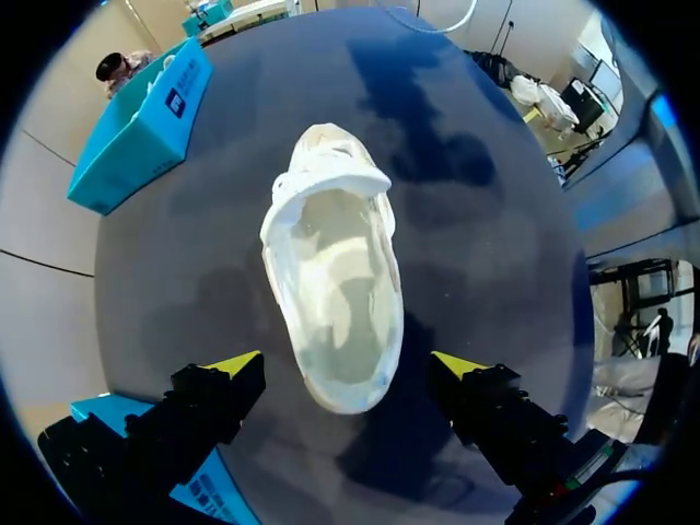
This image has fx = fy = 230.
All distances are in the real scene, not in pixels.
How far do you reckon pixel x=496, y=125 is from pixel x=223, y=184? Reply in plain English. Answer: The 3D distance between pixel x=496, y=125 and pixel x=223, y=184 comes to 45.1 cm.
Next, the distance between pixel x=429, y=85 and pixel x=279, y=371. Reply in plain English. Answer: Taking depth into account, pixel x=429, y=85 and pixel x=279, y=371 are 50.1 cm apart.
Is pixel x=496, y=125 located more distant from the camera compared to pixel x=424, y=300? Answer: yes
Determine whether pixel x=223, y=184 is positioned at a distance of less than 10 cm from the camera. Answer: no
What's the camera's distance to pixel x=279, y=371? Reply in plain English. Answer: The depth at pixel x=279, y=371 is 23.8 cm.
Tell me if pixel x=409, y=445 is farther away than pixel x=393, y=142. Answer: no
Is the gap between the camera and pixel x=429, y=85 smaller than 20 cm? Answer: no
